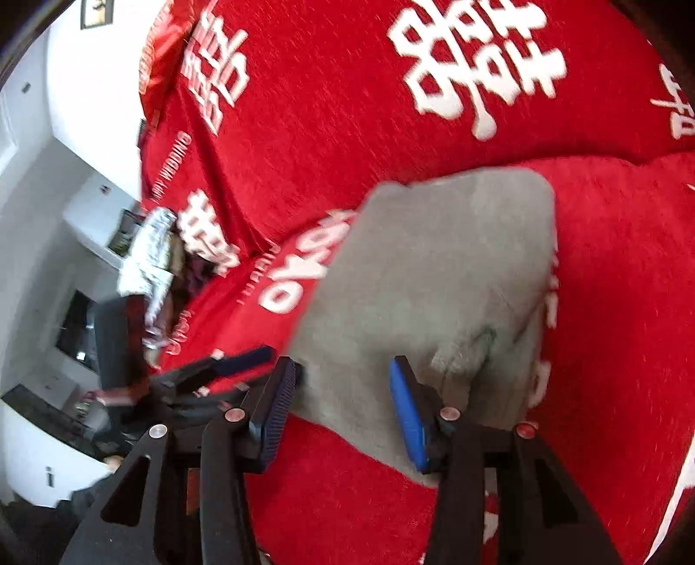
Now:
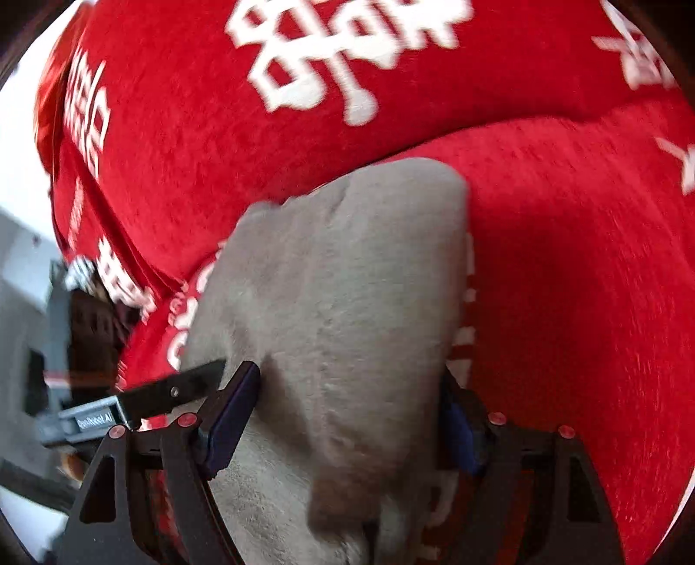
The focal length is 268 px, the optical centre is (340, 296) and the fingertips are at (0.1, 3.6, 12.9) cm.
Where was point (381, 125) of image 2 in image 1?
[497, 142]
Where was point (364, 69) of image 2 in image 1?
[490, 100]
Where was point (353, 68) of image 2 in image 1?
[483, 97]
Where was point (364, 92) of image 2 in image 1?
[489, 117]
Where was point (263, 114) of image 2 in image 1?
[410, 113]
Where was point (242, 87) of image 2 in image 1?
[395, 87]
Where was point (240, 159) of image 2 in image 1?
[381, 143]
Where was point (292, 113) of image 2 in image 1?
[434, 119]
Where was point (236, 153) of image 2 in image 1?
[379, 137]
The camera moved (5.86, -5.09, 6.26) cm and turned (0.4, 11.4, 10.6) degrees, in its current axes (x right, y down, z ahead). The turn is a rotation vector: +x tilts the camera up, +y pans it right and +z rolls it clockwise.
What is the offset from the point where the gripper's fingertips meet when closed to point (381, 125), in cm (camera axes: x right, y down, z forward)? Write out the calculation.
In image 1: (497, 142)
Lens distortion: too large to triangulate
Estimated depth ≈ 19.4 cm
Right of the camera ≈ 3.5 cm
Down from the camera ≈ -14.7 cm
From the fingertips = (right, down, depth) - fingertips = (3.5, -14.7, 19.4) - (0.1, 3.6, 12.9) = (3.4, -18.3, 6.5) cm
Would the fingertips close on that exact spot? no
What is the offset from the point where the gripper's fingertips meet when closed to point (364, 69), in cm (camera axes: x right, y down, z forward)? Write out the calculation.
In image 1: (490, 100)
Lens distortion: too large to triangulate
Estimated depth ≈ 14.6 cm
Right of the camera ≈ 1.8 cm
Down from the camera ≈ -17.0 cm
From the fingertips = (right, down, depth) - fingertips = (1.8, -17.0, 14.6) - (0.1, 3.6, 12.9) = (1.7, -20.6, 1.7) cm
Would the fingertips close on that exact spot? no
